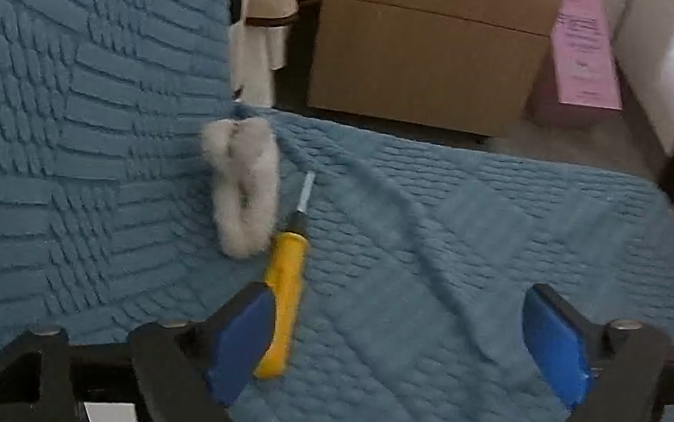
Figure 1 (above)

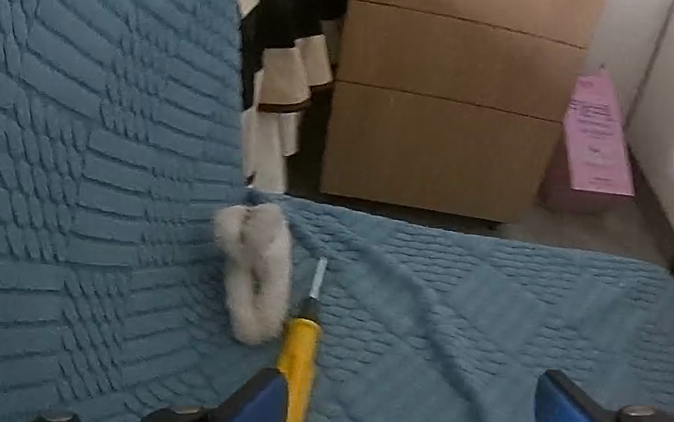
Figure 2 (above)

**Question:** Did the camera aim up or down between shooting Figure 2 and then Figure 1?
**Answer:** Down.

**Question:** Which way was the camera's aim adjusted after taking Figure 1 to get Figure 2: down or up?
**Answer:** Up.

